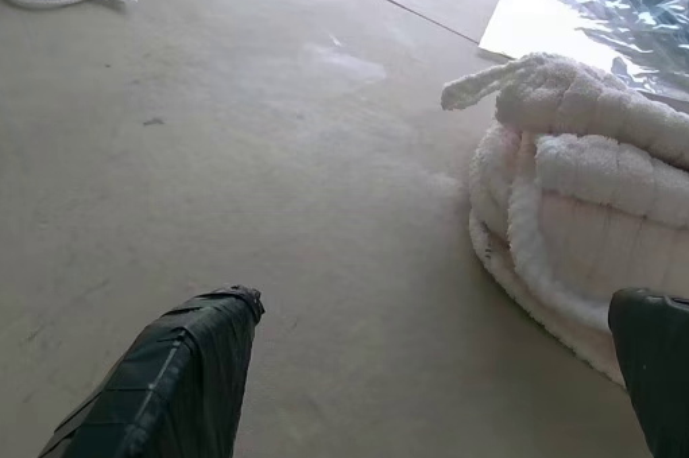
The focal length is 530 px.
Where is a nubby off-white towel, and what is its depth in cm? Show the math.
Position in the image: (606, 190)
Edge pixels: (567, 345), (648, 100)
Span in pixels = √((648 - 567)² + (345 - 100)²) = 258 px
True span ≈ 7.9 cm
Depth = focal length · true span / span in pixels = 530 · 7.9 / 258 = 16.2 cm
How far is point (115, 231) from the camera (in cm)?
17.7
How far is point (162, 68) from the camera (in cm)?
25.0
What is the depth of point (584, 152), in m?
0.16
